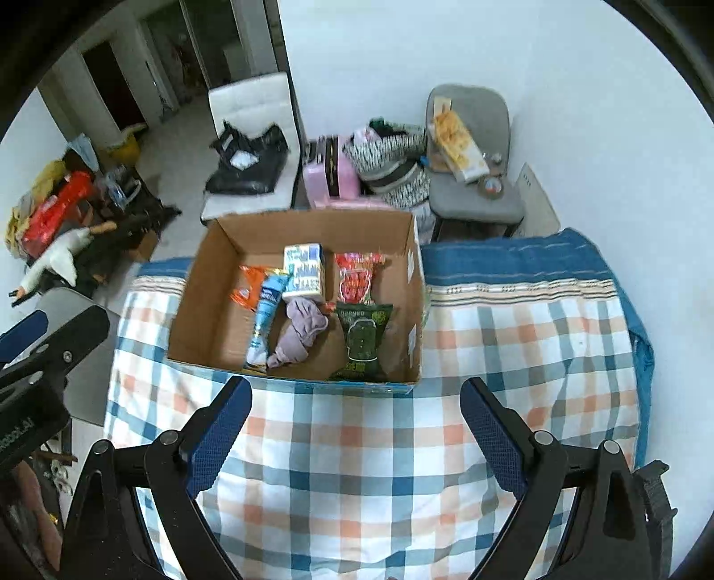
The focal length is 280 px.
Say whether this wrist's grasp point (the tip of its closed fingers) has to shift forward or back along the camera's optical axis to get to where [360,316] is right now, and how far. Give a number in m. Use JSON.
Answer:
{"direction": "forward", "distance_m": 0.247}

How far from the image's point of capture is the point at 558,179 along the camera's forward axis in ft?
2.19

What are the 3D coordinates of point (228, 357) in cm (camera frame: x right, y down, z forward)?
(-20.2, 8.9, 40.3)

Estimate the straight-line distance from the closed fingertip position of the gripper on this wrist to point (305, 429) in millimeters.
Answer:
275

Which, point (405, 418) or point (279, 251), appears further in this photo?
point (279, 251)

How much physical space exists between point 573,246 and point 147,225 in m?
2.05

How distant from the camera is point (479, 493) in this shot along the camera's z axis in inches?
11.55

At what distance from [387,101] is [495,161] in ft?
1.72

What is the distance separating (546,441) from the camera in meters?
0.06

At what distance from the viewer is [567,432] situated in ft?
1.03

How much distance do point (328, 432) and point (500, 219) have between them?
3.138 ft

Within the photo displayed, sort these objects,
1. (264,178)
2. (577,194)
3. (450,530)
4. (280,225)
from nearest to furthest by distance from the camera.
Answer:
(450,530), (280,225), (577,194), (264,178)

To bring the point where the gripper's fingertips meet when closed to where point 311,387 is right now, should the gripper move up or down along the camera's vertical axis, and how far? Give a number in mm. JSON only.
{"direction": "down", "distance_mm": 85}

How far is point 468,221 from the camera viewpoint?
942mm

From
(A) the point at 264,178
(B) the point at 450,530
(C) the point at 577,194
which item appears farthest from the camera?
(A) the point at 264,178

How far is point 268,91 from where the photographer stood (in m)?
0.85

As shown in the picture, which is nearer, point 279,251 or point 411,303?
point 411,303

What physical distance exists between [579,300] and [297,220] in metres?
0.52

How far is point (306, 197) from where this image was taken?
1.11 m

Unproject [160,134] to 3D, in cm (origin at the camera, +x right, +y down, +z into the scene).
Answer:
(-241.2, -205.2, 230.3)

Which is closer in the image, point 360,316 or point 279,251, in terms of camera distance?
point 360,316

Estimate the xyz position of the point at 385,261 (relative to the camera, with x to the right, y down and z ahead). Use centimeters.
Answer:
(5.0, -6.7, 46.1)

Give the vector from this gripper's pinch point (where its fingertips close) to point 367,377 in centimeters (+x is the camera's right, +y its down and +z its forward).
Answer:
(1.3, 6.1, 21.3)

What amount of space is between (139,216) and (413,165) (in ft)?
5.34

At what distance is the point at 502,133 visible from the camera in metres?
0.89

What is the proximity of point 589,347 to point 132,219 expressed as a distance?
2108 millimetres

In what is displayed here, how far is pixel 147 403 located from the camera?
14.21 inches
